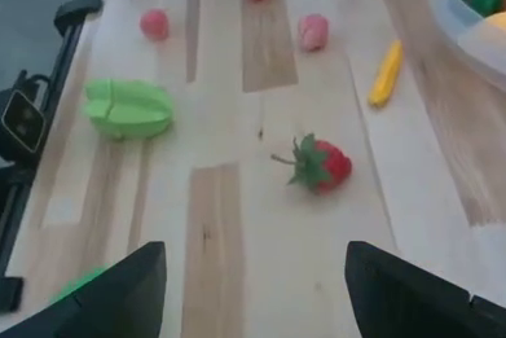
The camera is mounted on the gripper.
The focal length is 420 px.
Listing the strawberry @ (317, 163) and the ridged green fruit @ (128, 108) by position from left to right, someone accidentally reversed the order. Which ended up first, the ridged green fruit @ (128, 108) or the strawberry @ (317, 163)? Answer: The strawberry
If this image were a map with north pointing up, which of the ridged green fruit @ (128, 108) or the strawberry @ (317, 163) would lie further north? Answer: The ridged green fruit
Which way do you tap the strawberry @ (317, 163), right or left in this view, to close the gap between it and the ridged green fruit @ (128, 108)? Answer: Left
